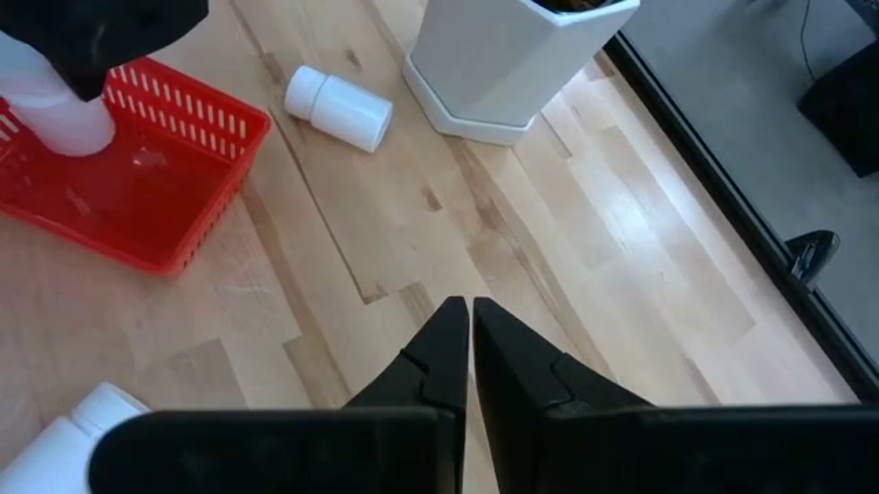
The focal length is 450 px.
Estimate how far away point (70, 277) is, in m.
0.254
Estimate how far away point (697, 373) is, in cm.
35.3
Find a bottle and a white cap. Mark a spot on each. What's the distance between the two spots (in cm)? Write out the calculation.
Bottle: pixel (72, 124), depth ≈ 25.2 cm
White cap: pixel (346, 111), depth ≈ 31.2 cm
Difference across the image ≈ 14.7 cm
Depth difference = 31.2 − 25.2 = 6.0 cm
Total distance = √(difference across the image² + depth difference²) = √(14.7² + 6.0²) = 15.9 cm
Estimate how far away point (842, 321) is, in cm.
39.8
